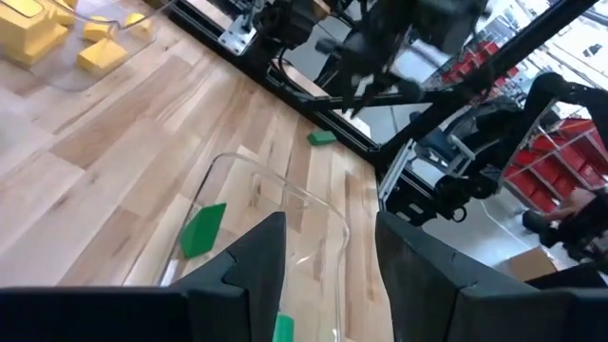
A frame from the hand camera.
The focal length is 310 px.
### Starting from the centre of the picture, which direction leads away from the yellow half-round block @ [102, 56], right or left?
right

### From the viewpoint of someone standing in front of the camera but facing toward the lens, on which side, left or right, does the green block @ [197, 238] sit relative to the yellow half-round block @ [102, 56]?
left

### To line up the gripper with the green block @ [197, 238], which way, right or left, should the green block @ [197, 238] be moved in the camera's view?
right

